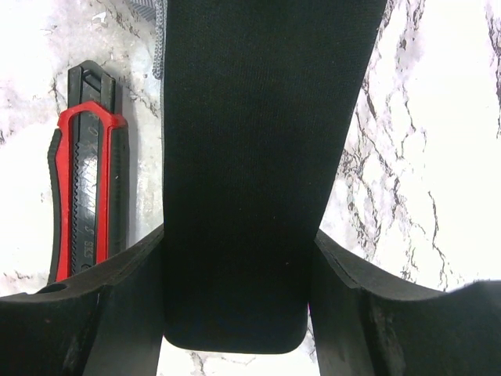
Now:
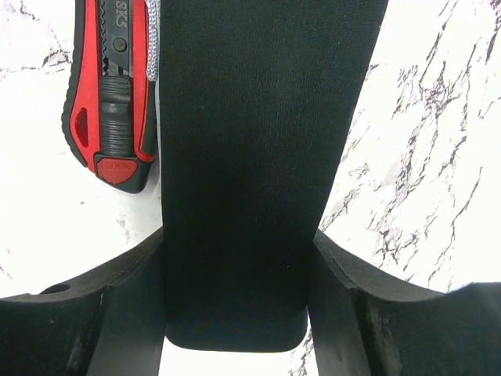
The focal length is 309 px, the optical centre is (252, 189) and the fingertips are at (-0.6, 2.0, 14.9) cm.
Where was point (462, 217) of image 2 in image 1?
[439, 237]
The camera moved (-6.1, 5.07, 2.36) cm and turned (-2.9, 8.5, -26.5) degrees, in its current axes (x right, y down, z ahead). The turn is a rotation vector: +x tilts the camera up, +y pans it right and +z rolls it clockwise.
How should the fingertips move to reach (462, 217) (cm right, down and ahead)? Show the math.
In image 1: (439, 237)
Lens distortion: small
Corrected for the turn = (439, 237) rotated by (2.9, -8.5, 26.5) degrees = (347, 281)
Shift in x = 347 − 462 = -115 px
Pixels from centre = 347 − 252 = 95 px
Depth = (focal length × move right − pixels from centre × move ahead) / shift = (309 × (-6.1) − 95 × 2.36) / (-115) = (-1884.9 − 224.2) / (-115) = -2109.1 / (-115) = 18.3 cm
Right of the camera ≈ 12.6 cm
Down from the camera ≈ 1.7 cm
Offset = (right, down, depth) − fingertips = (12.6, 1.7, 18.3) − (-0.6, 2.0, 14.9) = (13.2, -0.3, 3.4) cm
Between the fingers? no
